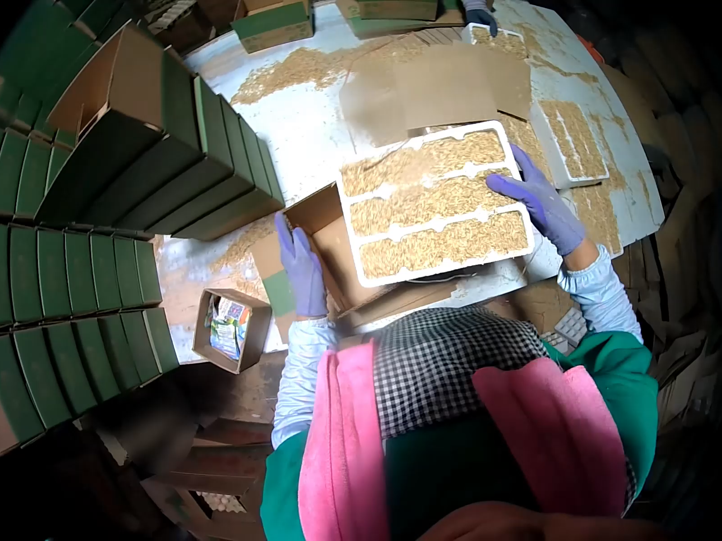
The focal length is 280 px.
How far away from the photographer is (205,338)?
614mm

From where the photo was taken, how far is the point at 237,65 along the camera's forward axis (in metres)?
0.73

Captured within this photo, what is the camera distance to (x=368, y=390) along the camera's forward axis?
0.28 m

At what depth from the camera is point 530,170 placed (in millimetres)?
300

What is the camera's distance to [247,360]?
1.923 feet

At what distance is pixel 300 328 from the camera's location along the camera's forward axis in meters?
0.40

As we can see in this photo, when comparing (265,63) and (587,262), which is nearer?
(587,262)

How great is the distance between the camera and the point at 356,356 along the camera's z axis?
33.2 centimetres

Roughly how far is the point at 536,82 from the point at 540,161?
0.42 meters

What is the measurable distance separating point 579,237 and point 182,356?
989 mm

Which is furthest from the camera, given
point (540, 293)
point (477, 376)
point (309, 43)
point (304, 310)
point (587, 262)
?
point (540, 293)

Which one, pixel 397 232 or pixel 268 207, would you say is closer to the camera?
pixel 397 232

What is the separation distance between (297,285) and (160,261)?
2.072 ft

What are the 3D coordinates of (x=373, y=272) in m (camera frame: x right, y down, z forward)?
(0.017, 0.002, 0.376)

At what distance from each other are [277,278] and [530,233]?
0.54 m

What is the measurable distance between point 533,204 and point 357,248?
0.24 metres

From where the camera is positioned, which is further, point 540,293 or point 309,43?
point 540,293

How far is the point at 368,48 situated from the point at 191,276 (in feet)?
2.98

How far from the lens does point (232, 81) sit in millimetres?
724

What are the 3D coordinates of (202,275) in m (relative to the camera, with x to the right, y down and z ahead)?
(-0.453, 0.017, 0.700)

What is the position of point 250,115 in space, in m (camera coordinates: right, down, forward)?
(-0.344, -0.474, 0.709)

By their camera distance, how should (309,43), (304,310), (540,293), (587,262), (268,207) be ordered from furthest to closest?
(540,293) → (309,43) → (268,207) → (304,310) → (587,262)

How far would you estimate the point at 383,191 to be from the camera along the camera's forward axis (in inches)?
14.09
